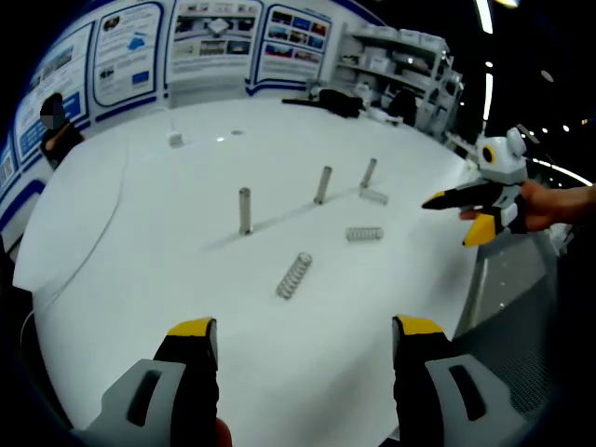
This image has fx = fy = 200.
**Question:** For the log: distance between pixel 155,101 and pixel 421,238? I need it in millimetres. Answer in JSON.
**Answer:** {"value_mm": 2231}

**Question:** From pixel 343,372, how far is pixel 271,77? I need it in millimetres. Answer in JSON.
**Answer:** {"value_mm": 2566}

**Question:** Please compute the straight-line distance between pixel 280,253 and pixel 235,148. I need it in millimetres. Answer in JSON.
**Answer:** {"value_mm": 290}

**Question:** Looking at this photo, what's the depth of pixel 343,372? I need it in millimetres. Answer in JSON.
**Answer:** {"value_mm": 134}

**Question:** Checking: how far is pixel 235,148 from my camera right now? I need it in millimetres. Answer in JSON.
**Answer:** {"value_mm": 387}

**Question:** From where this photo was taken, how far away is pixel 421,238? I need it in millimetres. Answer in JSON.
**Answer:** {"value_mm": 279}

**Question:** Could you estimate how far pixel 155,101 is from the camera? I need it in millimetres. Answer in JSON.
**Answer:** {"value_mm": 1219}

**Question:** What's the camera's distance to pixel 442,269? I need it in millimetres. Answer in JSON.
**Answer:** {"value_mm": 238}

